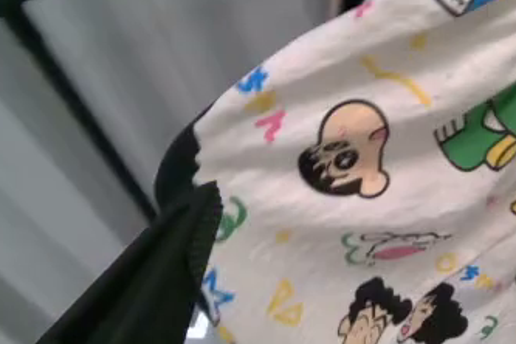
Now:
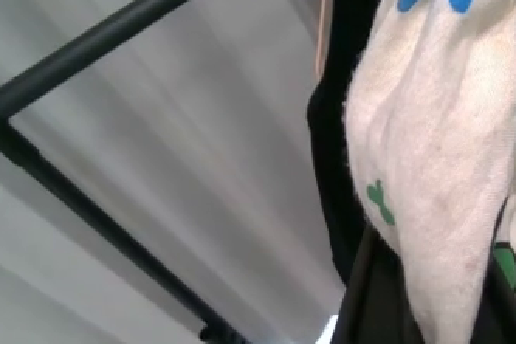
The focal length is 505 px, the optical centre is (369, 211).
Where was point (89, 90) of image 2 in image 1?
[82, 1]
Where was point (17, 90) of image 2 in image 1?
out of view
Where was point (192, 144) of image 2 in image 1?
[172, 78]
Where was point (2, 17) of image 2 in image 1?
out of view
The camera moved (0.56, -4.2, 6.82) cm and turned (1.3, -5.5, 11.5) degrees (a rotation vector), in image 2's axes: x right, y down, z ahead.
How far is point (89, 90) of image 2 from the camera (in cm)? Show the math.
Same point in image 1: (82, 1)
Lens distortion: small
Corrected for the turn = (82, 1) rotated by (-1.3, 5.5, -11.5) degrees = (112, 77)
Shift in x = 112 - 89 = 23 px
Pixels from centre = 112 - 369 = -257 px
Depth = (focal length × move right - pixels from centre × move ahead) / shift = (505 × 0.56 - (-257) × 6.82) / 23 = (282.8 - (-1752.74)) / 23 = 2035.54 / 23 = 88.5 cm
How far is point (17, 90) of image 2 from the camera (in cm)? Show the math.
Same point in image 1: out of view, so can't triangulate
Depth ≈ 43.6 cm
